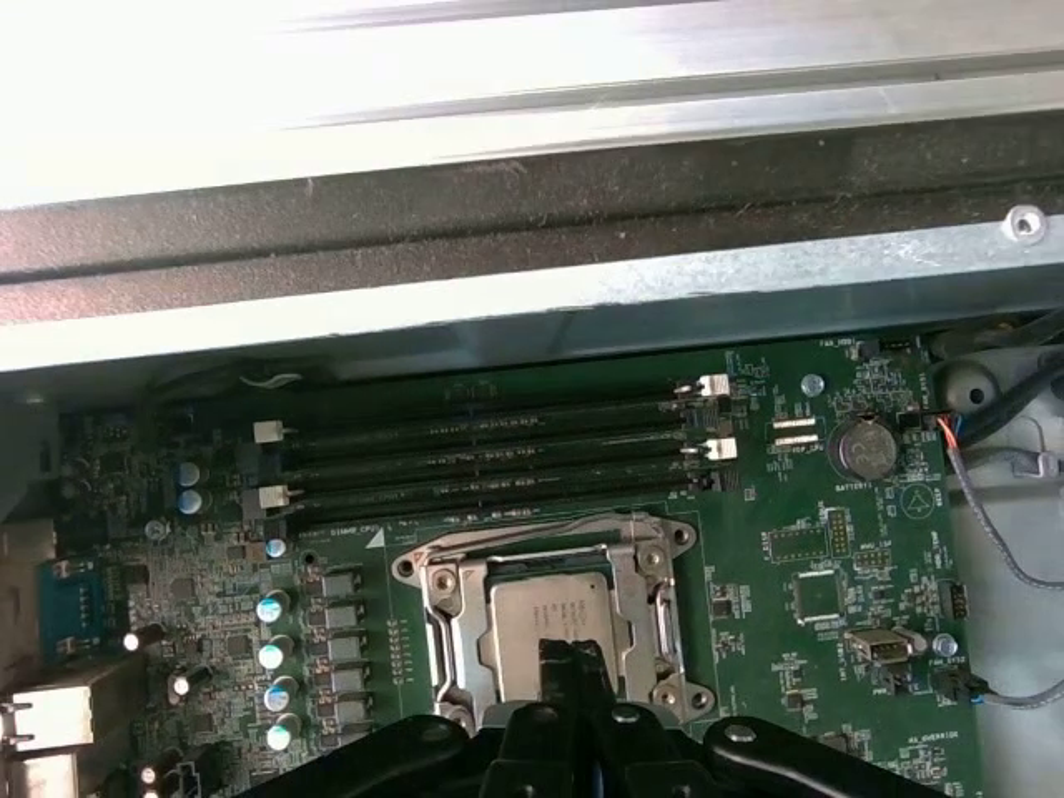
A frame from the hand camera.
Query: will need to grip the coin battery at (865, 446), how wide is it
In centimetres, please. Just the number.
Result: 2.2
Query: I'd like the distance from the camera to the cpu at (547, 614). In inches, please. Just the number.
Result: 8.4
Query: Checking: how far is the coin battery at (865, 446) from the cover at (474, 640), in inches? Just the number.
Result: 5.8
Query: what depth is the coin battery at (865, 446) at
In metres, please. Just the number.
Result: 0.223
